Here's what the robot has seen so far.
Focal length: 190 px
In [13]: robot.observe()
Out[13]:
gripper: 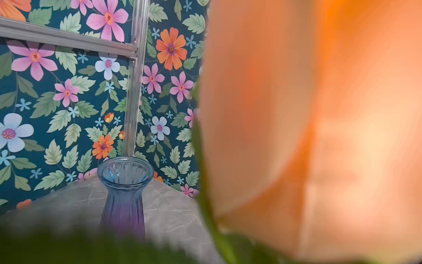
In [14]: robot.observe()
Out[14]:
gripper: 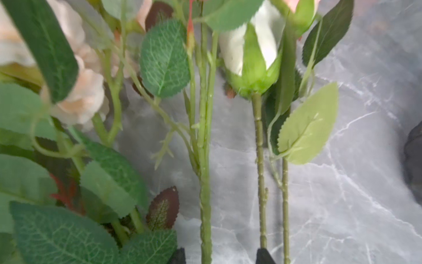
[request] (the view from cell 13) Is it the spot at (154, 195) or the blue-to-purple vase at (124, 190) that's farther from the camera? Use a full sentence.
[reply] Of the spot at (154, 195) and the blue-to-purple vase at (124, 190), the more remote from the camera is the spot at (154, 195).
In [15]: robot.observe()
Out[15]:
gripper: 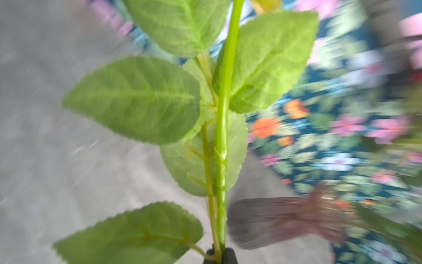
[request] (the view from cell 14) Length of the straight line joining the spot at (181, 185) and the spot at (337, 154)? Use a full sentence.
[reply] distance from the spot at (181, 185) to the spot at (337, 154) is roughly 5.4 inches
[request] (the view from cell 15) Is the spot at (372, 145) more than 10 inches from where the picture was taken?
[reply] yes
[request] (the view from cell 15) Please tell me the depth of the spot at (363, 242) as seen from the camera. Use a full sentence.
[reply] Looking through the camera, the spot at (363, 242) is about 28.1 inches away.
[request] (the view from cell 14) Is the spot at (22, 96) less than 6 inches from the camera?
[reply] yes
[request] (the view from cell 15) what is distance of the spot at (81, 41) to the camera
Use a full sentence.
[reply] The camera is separated from the spot at (81, 41) by 14.9 inches.
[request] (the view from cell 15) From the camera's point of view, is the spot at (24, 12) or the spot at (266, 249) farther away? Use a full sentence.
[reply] Seen from the camera, of the spot at (266, 249) and the spot at (24, 12) the further one is the spot at (266, 249).
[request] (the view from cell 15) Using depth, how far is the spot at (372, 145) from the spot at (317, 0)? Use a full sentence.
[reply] From the spot at (372, 145) to the spot at (317, 0) it is 15.8 inches.
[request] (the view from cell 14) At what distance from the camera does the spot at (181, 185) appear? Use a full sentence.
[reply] Along the camera's viewing axis, the spot at (181, 185) is 5.3 inches out.
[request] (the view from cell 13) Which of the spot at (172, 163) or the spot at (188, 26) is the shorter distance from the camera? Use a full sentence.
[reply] Out of the spot at (172, 163) and the spot at (188, 26), closest to the camera is the spot at (188, 26).
